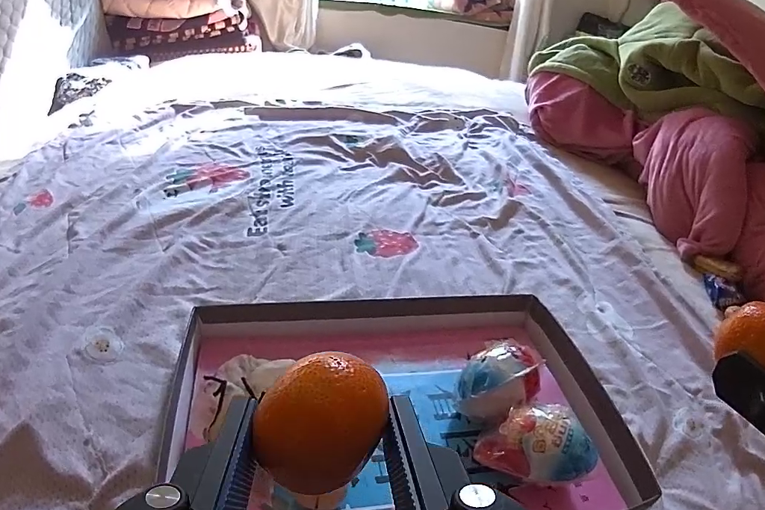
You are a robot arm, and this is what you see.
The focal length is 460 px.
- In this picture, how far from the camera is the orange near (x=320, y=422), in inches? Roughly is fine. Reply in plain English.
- The camera is separated from the orange near (x=320, y=422) by 4in.
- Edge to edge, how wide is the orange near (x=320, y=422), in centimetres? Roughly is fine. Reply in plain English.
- The breadth of the orange near (x=320, y=422) is about 3cm.
